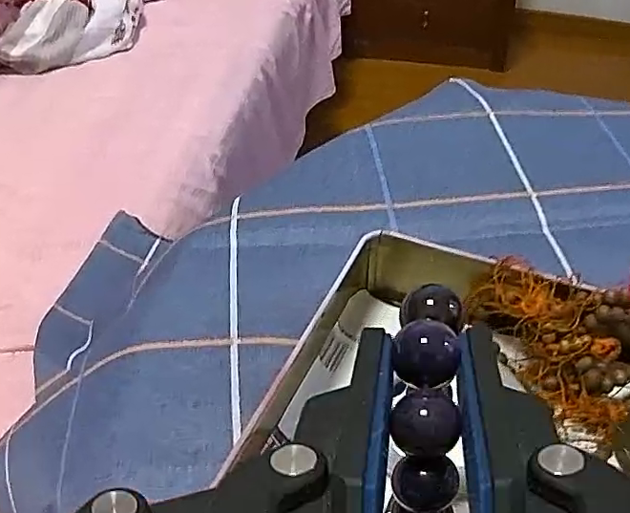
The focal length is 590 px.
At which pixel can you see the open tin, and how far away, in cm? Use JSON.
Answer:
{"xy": [361, 267], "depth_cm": 27.3}

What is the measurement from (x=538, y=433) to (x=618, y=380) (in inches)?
6.93

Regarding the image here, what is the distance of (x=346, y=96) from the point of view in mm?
1607

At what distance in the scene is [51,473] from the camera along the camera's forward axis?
9.77 inches

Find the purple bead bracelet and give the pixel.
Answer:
[426, 418]

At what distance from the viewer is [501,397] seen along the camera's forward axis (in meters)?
0.094

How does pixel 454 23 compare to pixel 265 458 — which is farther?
pixel 454 23

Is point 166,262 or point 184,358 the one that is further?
point 166,262

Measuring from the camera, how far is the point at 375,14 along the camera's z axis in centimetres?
166.9

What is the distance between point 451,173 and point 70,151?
0.500 metres

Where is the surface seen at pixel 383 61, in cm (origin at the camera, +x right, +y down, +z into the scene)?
(20.5, -61.0, 176.7)

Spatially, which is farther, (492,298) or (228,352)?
(228,352)

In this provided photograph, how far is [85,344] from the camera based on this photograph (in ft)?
1.458

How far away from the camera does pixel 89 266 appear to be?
51.2 centimetres

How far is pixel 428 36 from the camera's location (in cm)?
169.2

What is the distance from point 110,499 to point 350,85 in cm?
167.4

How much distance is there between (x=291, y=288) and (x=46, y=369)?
0.821 ft

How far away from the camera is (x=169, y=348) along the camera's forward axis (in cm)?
27.5

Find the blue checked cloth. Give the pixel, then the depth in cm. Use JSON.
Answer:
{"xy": [509, 158], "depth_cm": 37.4}

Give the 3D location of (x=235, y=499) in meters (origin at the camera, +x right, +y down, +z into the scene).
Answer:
(-0.012, 0.033, 0.075)
